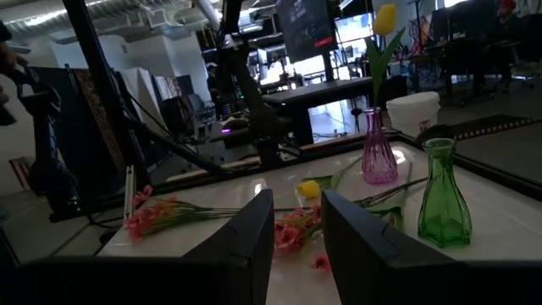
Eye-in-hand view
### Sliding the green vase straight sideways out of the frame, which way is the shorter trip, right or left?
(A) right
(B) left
(A) right

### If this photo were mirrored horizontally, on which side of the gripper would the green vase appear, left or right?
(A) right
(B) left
(B) left

